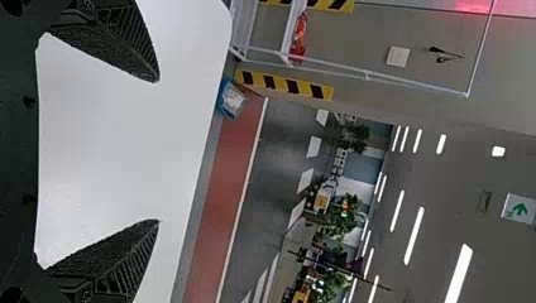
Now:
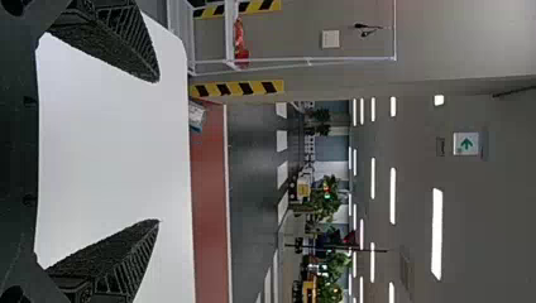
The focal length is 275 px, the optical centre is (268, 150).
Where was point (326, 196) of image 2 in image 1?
[343, 214]
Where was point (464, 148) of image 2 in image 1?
[516, 213]
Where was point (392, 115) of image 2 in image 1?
[437, 152]
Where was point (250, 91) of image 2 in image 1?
[296, 91]
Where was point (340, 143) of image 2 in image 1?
[372, 165]
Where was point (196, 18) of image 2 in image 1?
[261, 2]
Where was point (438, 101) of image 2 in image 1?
[496, 152]
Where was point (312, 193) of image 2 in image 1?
[330, 207]
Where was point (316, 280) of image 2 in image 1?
[309, 294]
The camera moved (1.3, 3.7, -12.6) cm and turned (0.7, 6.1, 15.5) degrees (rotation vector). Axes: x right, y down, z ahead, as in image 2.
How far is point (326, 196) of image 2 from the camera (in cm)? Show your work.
In image 1: (343, 214)
Lens distortion: small
With the camera's turn undone = (343, 214) rotated by (-0.7, -6.1, -15.5) degrees = (327, 198)
Parallax in y = 198 - 196 = 2 px, too small to triangulate
Depth ≈ 910.1 cm
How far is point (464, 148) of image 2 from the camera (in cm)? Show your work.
In image 1: (516, 213)
Lens distortion: small
With the camera's turn undone = (516, 213) rotated by (-0.7, -6.1, -15.5) degrees = (475, 152)
Parallax in x = 475 - 464 = 11 px
Pixels from centre = 475 - 268 = 207 px
Depth = (focal length · move right - pixels from centre · move ahead) / parallax = (275 · 1.3 - 207 · (-12.6)) / 11 = (357.5 - (-2608.2)) / 11 = 2965.7 / 11 = 269.6 cm
